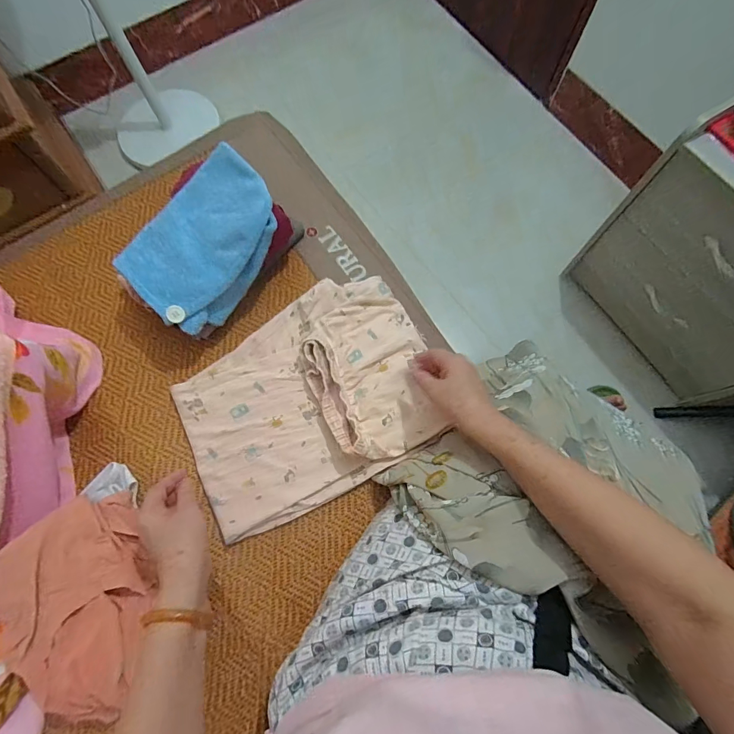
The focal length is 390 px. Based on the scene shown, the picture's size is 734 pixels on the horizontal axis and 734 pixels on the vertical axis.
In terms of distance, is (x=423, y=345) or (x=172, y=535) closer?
(x=172, y=535)

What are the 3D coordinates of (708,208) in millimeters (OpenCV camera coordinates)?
(652, -302, 742)

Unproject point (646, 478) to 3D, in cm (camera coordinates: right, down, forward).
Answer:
(35.4, 14.1, 49.3)

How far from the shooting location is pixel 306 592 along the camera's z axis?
19.24 inches

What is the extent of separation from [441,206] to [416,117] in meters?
0.347

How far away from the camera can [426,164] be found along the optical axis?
1345mm

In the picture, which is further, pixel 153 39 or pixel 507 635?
pixel 153 39

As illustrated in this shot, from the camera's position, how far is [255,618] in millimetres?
473

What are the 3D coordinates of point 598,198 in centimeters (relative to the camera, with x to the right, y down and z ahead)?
(77.2, -56.0, 129.7)

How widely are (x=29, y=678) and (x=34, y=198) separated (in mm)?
1092

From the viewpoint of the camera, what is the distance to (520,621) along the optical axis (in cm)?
35.3

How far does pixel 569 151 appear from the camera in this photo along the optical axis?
1.269m

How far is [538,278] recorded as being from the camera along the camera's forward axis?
1.187 m

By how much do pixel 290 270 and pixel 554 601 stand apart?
53.0cm

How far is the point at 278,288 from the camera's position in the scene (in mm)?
595

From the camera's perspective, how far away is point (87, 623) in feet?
1.413

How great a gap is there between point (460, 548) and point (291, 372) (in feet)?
1.020

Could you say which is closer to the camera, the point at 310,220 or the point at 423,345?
the point at 423,345

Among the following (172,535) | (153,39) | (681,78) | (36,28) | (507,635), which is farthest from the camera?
(153,39)

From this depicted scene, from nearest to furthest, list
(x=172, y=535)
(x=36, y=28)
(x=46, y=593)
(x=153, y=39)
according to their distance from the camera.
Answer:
1. (x=172, y=535)
2. (x=46, y=593)
3. (x=36, y=28)
4. (x=153, y=39)

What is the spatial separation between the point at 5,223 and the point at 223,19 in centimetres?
115.6

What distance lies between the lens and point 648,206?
2.763 feet

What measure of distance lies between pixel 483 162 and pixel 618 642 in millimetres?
1313
